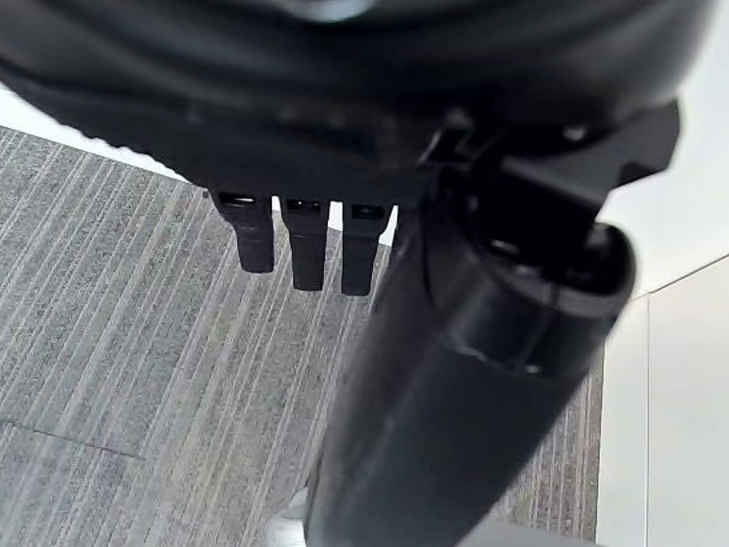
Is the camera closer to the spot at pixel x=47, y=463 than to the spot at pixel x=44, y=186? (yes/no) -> Yes.
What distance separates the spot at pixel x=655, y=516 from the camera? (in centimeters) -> 50.8 cm.
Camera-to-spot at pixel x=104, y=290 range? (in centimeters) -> 61.5 cm.
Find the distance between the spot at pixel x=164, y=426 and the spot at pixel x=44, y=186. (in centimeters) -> 43.8 cm.
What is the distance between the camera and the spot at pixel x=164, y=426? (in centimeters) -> 55.8 cm.
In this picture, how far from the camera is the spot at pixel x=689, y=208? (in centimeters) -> 48.8 cm.
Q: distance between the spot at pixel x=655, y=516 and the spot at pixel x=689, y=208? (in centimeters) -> 39.6 cm.
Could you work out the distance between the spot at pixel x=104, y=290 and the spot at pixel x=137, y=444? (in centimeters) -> 23.8 cm.
